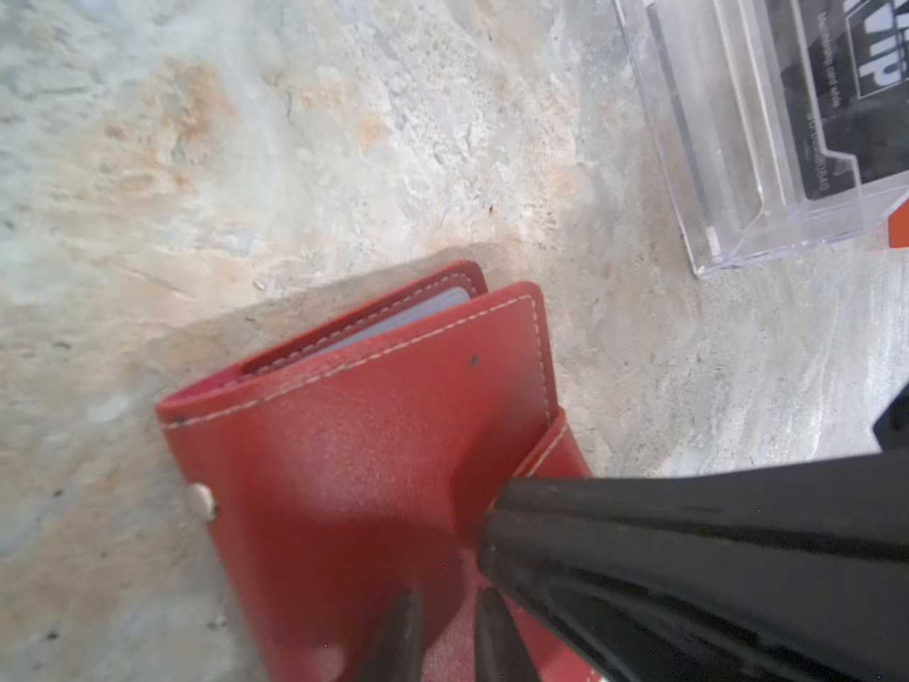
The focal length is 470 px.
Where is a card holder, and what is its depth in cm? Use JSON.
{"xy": [365, 477], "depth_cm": 9.2}
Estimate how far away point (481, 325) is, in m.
0.11
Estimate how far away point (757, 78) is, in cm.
16.9
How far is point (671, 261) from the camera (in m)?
0.17
